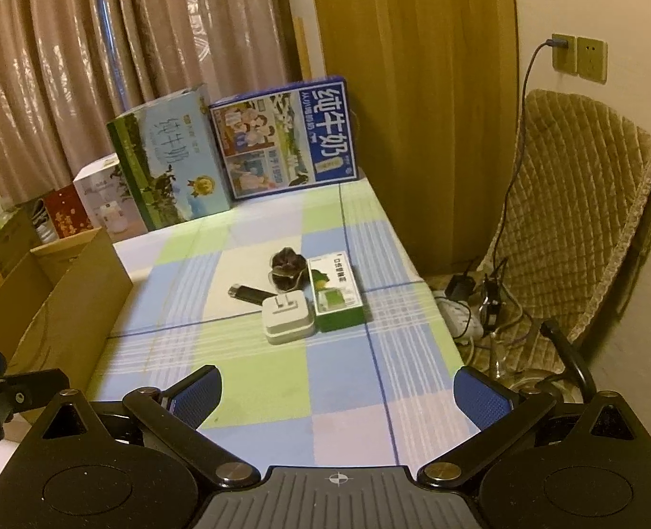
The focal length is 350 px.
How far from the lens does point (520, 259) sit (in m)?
0.822

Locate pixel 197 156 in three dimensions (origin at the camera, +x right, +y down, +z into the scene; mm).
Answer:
(-260, -221, 667)

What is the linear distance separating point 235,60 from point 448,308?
53.03 inches

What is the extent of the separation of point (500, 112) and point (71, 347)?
1.048 meters

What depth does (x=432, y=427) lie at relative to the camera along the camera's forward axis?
0.299 m

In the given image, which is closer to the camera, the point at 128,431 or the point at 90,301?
the point at 128,431

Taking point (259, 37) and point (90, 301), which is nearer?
point (90, 301)

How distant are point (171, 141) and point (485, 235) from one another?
0.902 metres

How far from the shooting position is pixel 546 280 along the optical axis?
28.29 inches

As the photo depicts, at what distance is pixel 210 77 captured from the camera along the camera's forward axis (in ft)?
4.396

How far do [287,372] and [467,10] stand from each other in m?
0.859

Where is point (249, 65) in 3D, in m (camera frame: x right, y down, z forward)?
(-0.343, -0.889, 1.390)

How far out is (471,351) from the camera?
0.714 metres

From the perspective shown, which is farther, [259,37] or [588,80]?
[259,37]

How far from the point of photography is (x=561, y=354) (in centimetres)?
36.0

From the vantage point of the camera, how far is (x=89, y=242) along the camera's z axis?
46.6 cm

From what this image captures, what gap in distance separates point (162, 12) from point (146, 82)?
1.115 feet

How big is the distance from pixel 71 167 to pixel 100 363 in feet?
4.986

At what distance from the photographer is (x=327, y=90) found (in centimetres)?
64.4

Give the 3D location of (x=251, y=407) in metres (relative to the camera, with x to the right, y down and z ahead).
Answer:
(-0.081, 0.152, 0.354)

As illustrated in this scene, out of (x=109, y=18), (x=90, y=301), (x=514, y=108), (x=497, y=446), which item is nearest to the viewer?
(x=497, y=446)

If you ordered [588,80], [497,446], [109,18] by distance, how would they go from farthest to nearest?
1. [109,18]
2. [588,80]
3. [497,446]

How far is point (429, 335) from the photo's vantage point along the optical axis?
1.293ft
